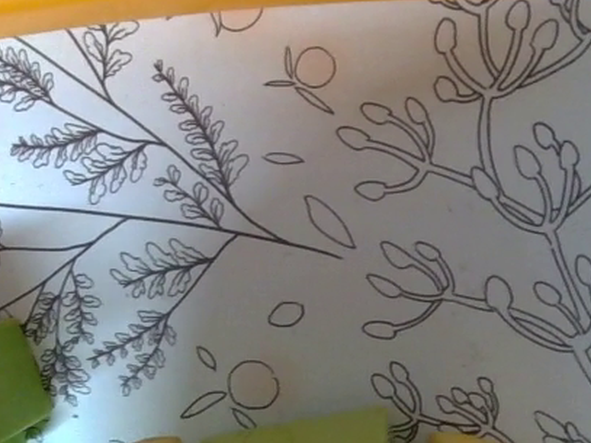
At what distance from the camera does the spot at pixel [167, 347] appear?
10.0cm
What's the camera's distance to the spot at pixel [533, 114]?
8.9cm
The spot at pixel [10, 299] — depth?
10.5cm
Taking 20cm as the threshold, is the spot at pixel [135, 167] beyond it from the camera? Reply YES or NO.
NO
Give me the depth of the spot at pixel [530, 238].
8.9cm
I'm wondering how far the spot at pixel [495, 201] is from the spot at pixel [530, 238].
0.8cm
